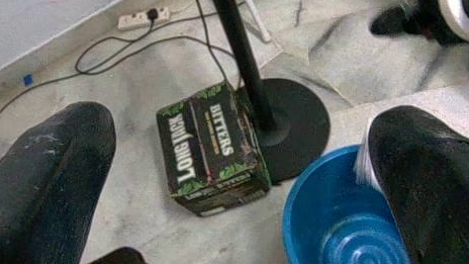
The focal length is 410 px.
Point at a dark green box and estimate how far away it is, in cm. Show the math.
Position in the image: (216, 173)
Opposite edges: (190, 97), (227, 209)
Size in pixels = sqrt((227 - 190)**2 + (209 - 97)**2) = 118 px
Real size ~ 25.9 cm
Depth = focal length * real size / size in pixels = 410 * 25.9 / 118 = 90.0 cm
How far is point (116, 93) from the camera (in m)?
1.202
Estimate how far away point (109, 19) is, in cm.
132.9
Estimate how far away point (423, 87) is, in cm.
95.5
